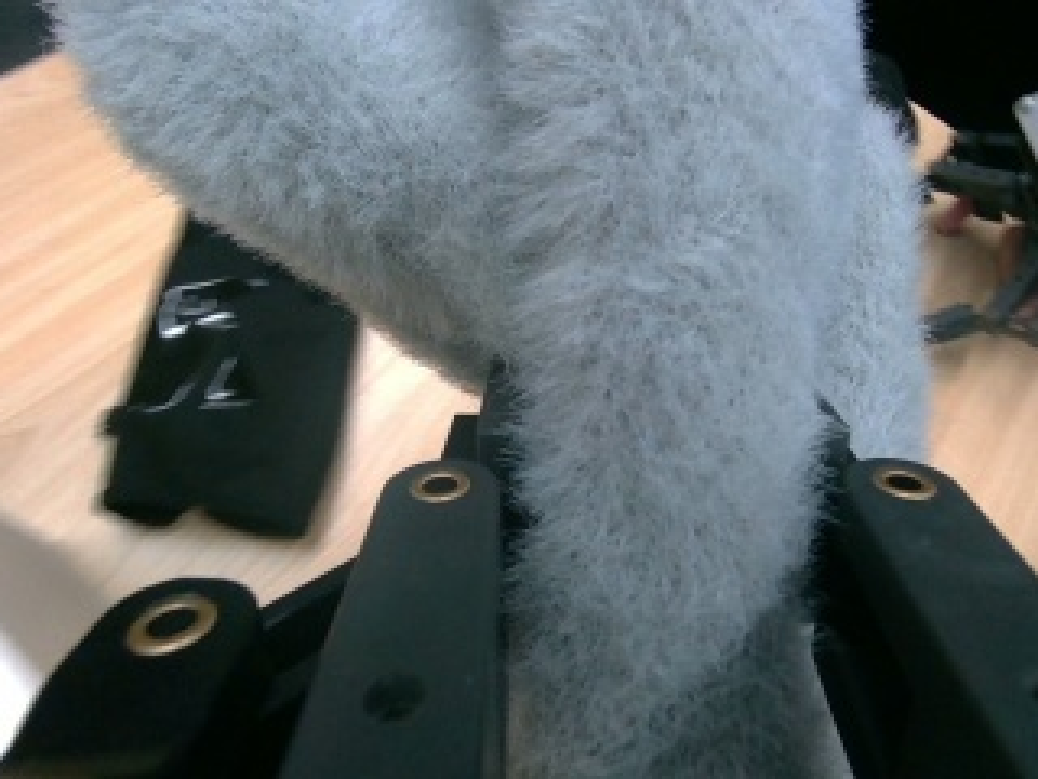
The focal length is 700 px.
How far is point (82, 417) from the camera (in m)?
0.306
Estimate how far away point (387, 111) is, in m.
0.093
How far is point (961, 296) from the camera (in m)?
0.446
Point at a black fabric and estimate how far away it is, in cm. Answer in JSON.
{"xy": [222, 426], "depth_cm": 30.4}
